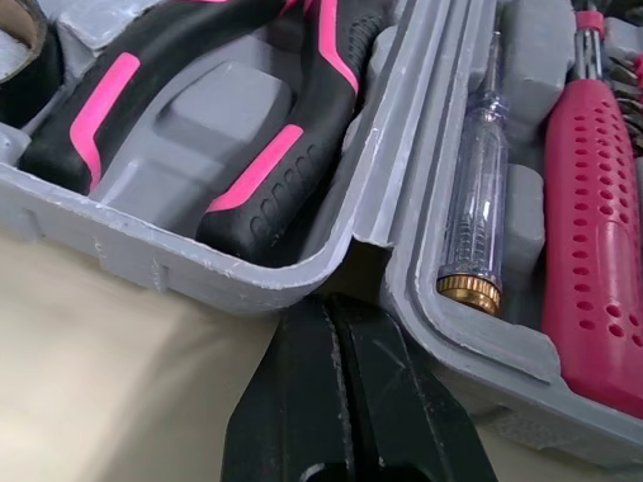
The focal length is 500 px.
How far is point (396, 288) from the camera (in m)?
0.082
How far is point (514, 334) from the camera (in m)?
0.085
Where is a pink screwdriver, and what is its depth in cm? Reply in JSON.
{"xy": [603, 209], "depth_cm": 10.9}
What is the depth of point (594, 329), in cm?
9.1
